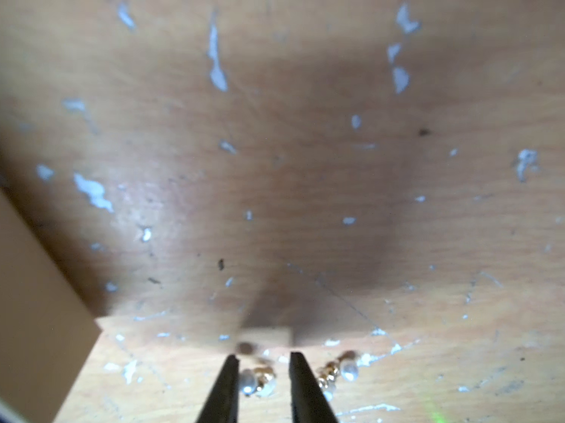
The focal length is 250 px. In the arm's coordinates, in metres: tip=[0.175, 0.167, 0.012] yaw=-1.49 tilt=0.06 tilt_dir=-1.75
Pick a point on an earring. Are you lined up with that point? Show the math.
Earring: at (258, 381)
Going straight down, the gripper lands at: (266, 349)
Gap right in the image ≈ -0.003 m
Gap up in the image ≈ -0.016 m
Image right, in the arm's axes = (cos(yaw), sin(yaw)) = (cos(-1.49), sin(-1.49)) = (0.081, -0.997)
Image up, in the arm's axes = (-sin(yaw), cos(yaw)) = (0.997, 0.081)
Move = gap right × image right + gap up × image up = -0.003 × (0.081, -0.997) + (-0.016) × (0.997, 0.081) = (-0.016, 0.002) m
Goal = tip + move = (0.175, 0.167) + (-0.016, 0.002) = (0.159, 0.169) m
Length of the move = √((-0.016)² + 0.002²) = 0.016 m
Lined up (within 0.02 m)? 0.016 < 0.02, so yes
